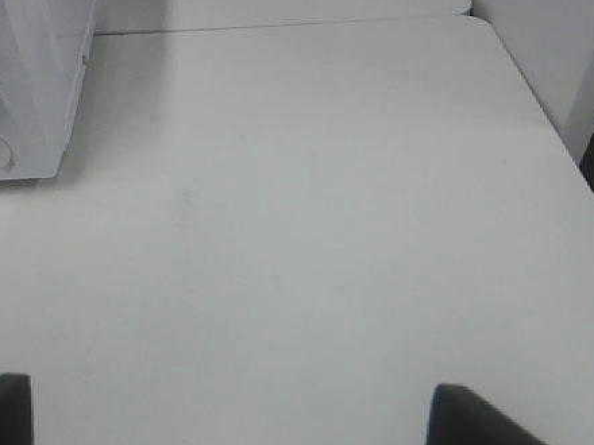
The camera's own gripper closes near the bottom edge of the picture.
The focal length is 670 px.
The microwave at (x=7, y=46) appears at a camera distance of seventeen inches.
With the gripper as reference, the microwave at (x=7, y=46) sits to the left.
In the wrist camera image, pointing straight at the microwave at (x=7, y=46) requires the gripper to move up.
